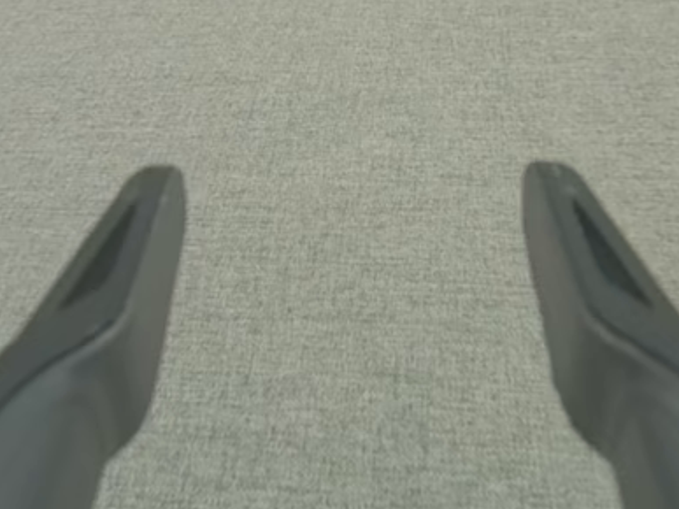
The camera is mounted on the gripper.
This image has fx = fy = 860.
checking depth order, point column 381, row 288 or point column 123, row 250 nearer the camera?
=> point column 123, row 250
Quick one: point column 590, row 355 nearer the lens than point column 404, row 497?
=> yes
How far from the camera would you say point column 395, row 416 is in mm? Just the number.
=> 199
Please tell me the depth of point column 288, row 193 as seen from the camera. In mm, please. Just the number.
=> 250
What's the camera depth reading for point column 328, row 330 in mm? Just the number.
=> 216
Measure the straight-line distance from point column 381, row 288 to point column 590, row 355. In mm, please. Just the number.
=> 140
